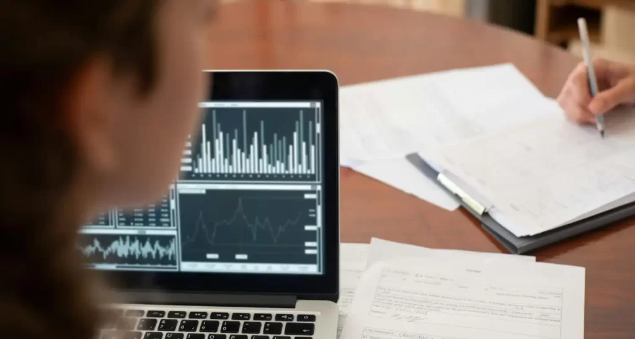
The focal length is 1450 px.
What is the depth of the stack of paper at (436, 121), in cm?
174.1
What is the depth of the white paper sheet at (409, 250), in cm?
145.3
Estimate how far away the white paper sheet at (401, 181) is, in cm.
159.7
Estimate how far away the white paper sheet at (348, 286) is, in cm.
143.0
